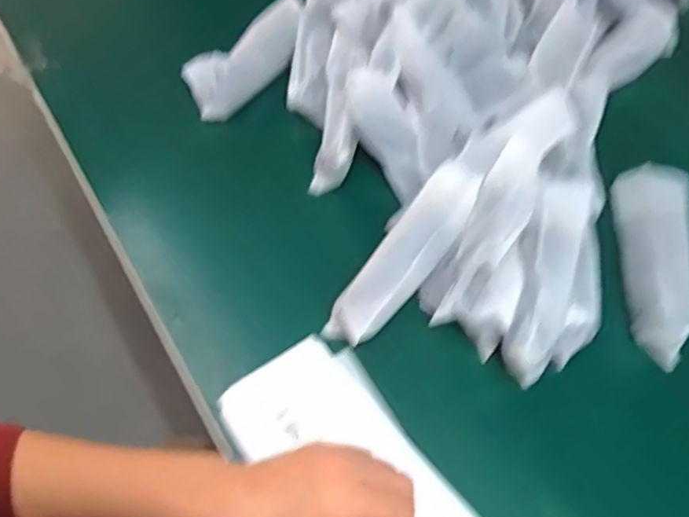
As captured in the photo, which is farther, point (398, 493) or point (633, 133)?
point (633, 133)

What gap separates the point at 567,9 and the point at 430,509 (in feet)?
1.47

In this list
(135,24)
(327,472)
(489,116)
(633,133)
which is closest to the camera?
(327,472)

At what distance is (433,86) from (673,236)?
8.59 inches

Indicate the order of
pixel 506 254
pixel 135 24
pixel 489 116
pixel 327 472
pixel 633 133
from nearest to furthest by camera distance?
pixel 327 472, pixel 506 254, pixel 489 116, pixel 633 133, pixel 135 24

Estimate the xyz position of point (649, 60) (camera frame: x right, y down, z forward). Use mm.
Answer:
(281, -182, 598)

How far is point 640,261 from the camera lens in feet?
1.56

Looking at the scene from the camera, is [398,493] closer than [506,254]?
Yes

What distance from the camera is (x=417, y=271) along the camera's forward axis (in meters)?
0.44

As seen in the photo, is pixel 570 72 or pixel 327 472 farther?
pixel 570 72

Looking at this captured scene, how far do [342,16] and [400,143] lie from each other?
0.14m

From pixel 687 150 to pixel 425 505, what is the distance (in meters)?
0.41

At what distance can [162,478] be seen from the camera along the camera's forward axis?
339mm

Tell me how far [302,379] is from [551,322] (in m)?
0.17

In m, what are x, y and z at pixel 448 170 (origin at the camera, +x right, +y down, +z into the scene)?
(0.078, -0.067, 0.478)

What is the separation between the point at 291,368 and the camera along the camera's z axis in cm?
43.3

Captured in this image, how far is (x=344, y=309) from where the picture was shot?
0.44 metres

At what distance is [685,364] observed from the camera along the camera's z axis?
1.566ft

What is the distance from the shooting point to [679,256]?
1.524 feet

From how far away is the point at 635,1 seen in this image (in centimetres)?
61.5

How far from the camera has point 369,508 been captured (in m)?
0.34

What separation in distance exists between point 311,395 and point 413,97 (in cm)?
26.4

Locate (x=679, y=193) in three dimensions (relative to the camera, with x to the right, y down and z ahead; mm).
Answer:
(258, -49, 496)
